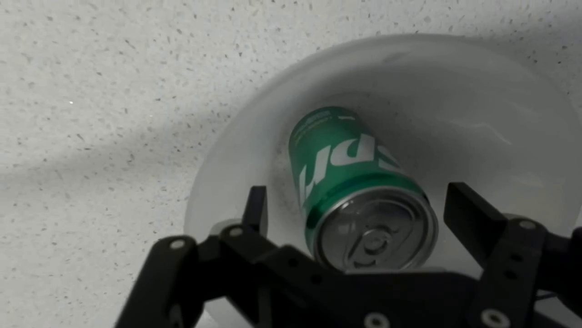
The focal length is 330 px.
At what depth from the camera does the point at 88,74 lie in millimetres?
196

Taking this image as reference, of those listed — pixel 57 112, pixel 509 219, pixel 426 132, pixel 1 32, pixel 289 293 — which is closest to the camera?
pixel 289 293

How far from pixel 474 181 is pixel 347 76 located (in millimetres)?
124

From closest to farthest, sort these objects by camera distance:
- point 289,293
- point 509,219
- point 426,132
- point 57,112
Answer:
point 289,293
point 509,219
point 57,112
point 426,132

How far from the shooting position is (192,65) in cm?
20.0

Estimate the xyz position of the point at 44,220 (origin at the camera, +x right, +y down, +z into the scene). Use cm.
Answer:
(-17.8, 4.3, 23.7)

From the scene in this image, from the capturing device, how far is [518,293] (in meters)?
0.075

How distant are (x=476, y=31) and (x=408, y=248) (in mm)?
152

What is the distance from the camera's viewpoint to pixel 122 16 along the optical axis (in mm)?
184

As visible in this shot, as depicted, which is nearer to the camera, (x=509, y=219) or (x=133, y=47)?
(x=509, y=219)

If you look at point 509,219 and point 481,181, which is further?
point 481,181

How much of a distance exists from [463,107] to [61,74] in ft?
0.810

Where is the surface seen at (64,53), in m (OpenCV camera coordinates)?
(-0.131, -0.060, 0.189)

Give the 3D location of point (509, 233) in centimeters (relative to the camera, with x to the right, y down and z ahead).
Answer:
(7.0, 2.4, 10.7)

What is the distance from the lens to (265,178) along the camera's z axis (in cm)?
23.7

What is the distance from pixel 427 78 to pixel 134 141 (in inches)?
7.70

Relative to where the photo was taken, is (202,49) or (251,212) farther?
(202,49)

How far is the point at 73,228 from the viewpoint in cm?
24.3

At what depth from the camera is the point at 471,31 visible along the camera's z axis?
0.209 metres

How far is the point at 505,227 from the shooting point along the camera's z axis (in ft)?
0.373

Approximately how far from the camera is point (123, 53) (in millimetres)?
193

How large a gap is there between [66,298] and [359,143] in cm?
27.4
